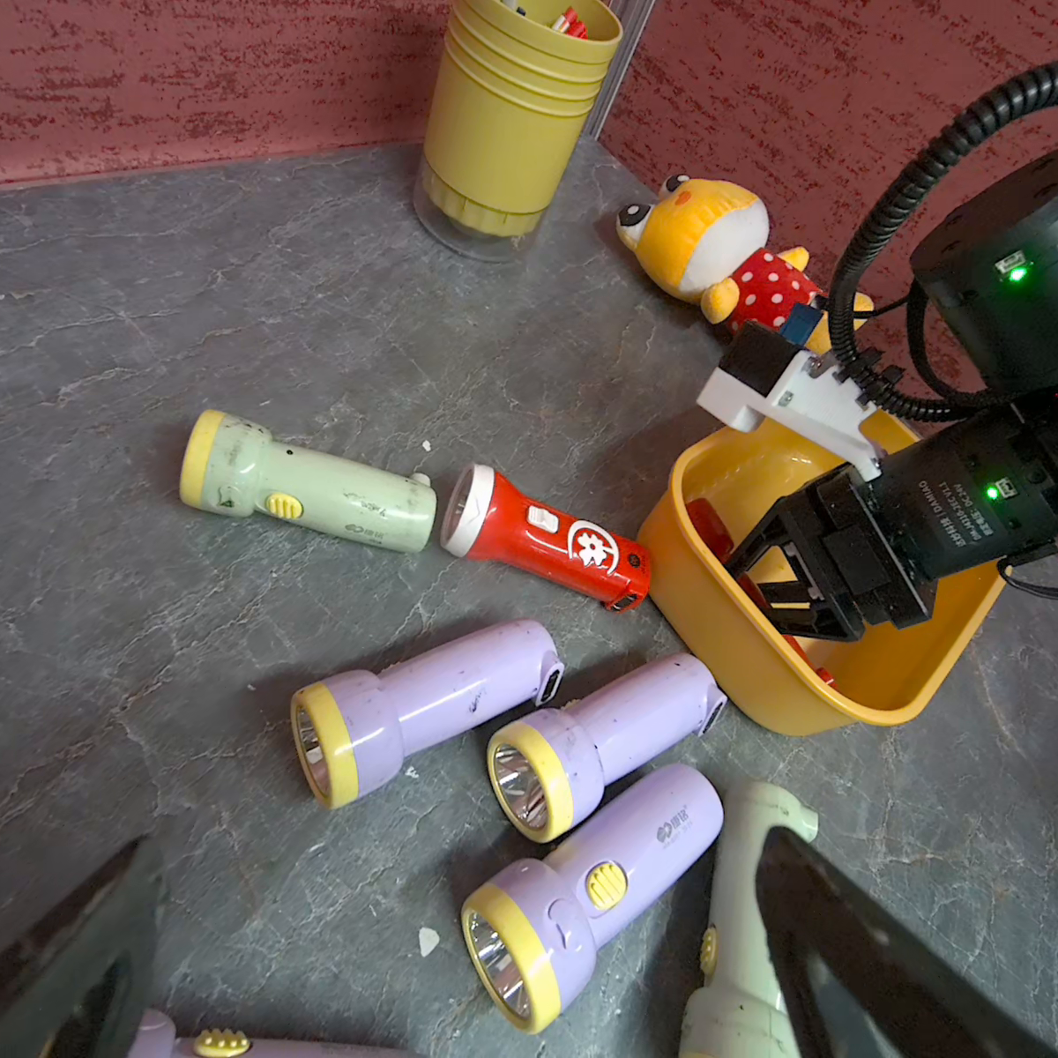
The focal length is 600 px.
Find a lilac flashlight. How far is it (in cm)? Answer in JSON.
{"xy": [547, 912], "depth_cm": 21.1}
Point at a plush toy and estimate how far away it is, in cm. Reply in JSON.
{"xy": [694, 236], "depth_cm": 49.0}
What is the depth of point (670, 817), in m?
0.249
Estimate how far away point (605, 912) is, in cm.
22.1
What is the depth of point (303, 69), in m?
0.476
